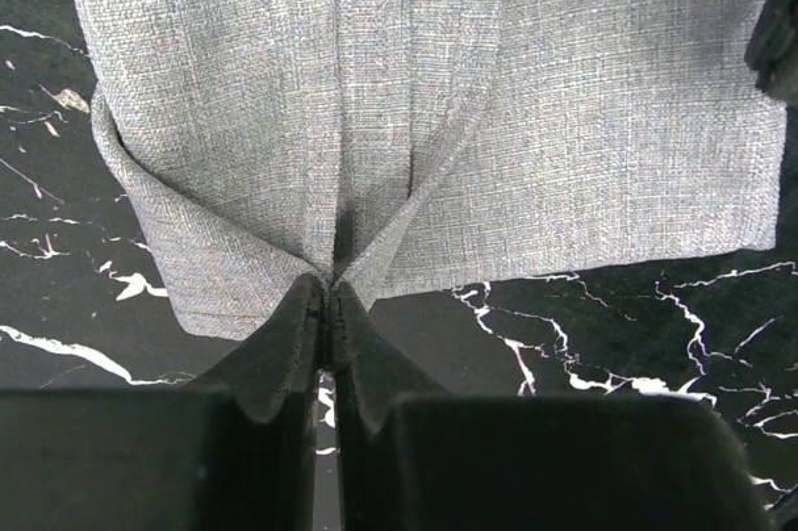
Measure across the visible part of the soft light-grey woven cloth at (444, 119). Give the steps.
Actual span ≈ 17.7 cm
Opposite edges: (93, 119), (784, 119)
Span in pixels = 784 − 93 = 691 px
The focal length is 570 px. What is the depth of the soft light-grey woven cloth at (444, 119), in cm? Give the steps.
Distance from the camera = focal length × actual span / span in pixels = 570 × 17.7 / 691 = 14.6 cm
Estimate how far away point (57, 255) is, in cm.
18.0
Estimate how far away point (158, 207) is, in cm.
15.4
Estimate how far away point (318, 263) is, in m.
0.160
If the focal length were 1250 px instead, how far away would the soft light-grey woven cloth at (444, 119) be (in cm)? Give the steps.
Distance from the camera = focal length × actual span / span in pixels = 1250 × 17.7 / 691 = 32.0 cm
